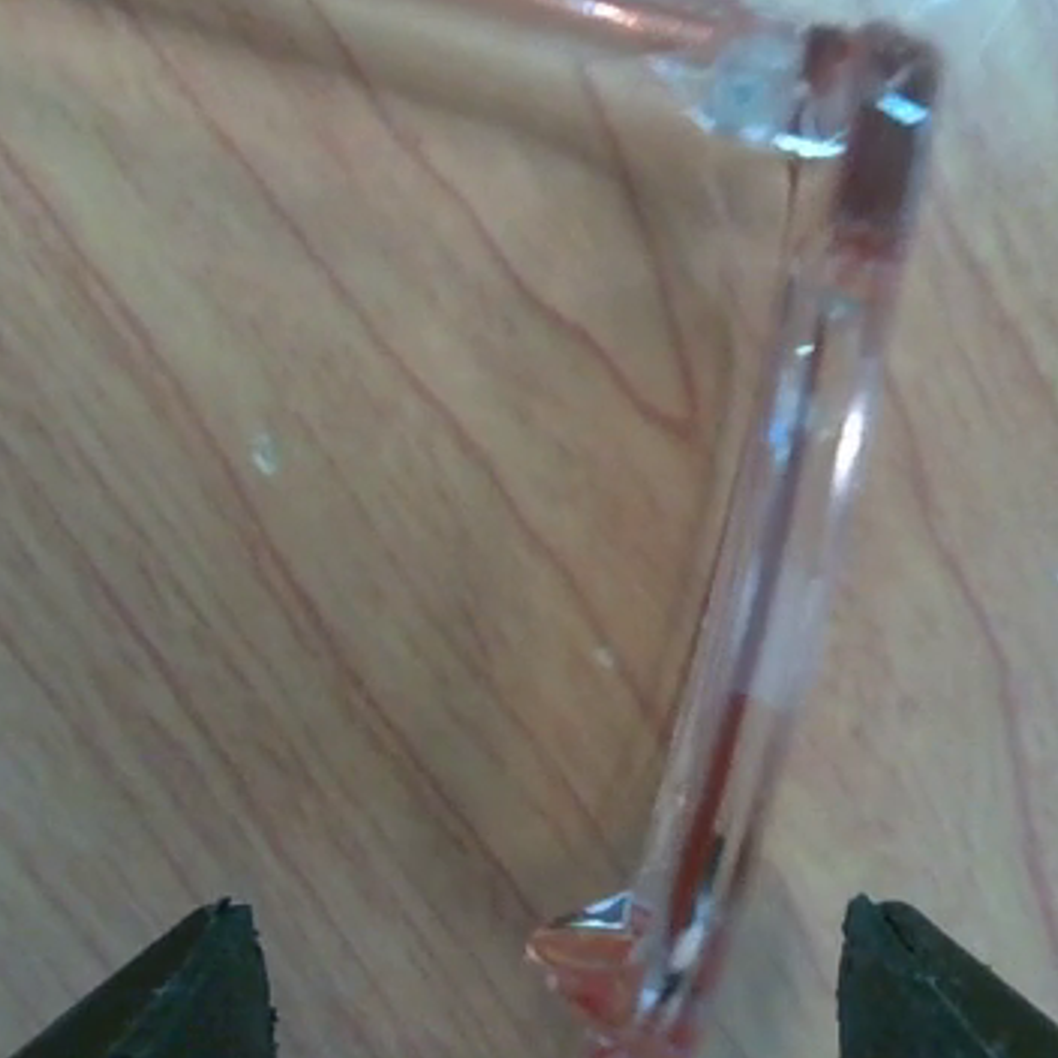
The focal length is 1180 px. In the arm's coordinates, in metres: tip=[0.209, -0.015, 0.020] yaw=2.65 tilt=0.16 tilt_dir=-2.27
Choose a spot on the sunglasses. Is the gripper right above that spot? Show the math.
Sunglasses: at (782, 530)
Where the gripper would land: (548, 880)
Gap right in the picture ≈ 0.021 m
Gap up in the picture ≈ 0.034 m
Picture right, in the arm's axes = (cos(yaw), sin(yaw)) = (cos(2.65), sin(2.65)) = (-0.882, 0.472)
Picture up, in the arm's axes = (-sin(yaw), cos(yaw)) = (-0.472, -0.882)
Move = gap right * picture right + gap up * picture up = 0.021 * (-0.882, 0.472) + 0.034 * (-0.472, -0.882) = (-0.035, -0.020) m
Target = tip + move = (0.209, -0.015) + (-0.035, -0.020) = (0.174, -0.035) m
Distance to move = sqrt((-0.035)^2 + (-0.020)^2) = 0.040 m
Lined up (within 0.02 m)? 0.040 >= 0.02, so no
